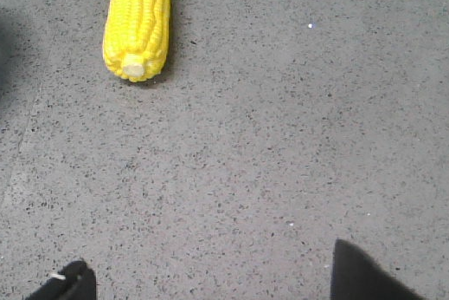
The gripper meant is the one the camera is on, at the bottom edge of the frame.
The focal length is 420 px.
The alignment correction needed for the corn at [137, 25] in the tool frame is 2.3 inches to the left and 2.4 inches up.
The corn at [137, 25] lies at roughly 12.6 inches from the camera.
